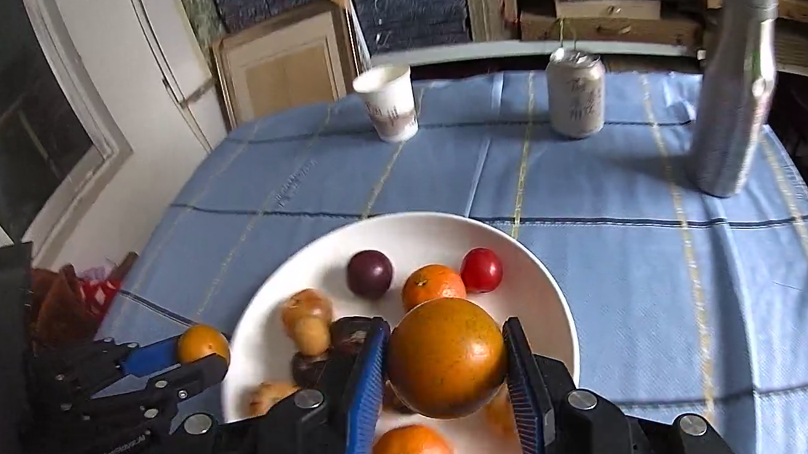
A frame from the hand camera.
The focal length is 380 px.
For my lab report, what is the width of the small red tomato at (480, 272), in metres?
approx. 0.030 metres
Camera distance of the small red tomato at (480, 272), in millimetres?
approx. 268 millimetres
